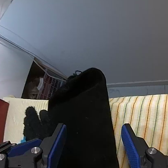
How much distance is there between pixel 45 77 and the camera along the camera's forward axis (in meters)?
0.838

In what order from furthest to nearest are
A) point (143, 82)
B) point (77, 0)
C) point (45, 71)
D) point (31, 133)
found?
point (45, 71)
point (143, 82)
point (77, 0)
point (31, 133)

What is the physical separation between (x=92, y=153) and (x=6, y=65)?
26.89 inches

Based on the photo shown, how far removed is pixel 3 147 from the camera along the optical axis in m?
0.154

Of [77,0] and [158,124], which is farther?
[77,0]

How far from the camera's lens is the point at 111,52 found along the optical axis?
56.0cm

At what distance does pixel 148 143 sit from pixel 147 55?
1.623 ft

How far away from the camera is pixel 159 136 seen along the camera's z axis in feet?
0.340

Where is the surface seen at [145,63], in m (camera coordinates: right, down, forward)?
(0.306, -0.105, 0.567)

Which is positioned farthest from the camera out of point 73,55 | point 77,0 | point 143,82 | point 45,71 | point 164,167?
point 45,71

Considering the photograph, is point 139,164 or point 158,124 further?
point 158,124

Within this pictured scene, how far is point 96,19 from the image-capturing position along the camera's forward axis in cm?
39.9

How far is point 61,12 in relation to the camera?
0.393 metres

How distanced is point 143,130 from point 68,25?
17.99 inches

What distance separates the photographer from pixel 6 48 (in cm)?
60.1

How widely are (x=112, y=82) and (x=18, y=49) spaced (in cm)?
66.0

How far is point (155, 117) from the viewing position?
11.5 cm

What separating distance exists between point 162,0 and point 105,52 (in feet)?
1.159

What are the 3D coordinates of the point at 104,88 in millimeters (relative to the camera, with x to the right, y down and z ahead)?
(25, 6, 156)

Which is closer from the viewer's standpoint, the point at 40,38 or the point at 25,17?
the point at 25,17

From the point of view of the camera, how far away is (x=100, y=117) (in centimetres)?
13.6

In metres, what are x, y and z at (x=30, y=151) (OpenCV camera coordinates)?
(-0.038, 0.045, 0.073)

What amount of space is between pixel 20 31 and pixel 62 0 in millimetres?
303
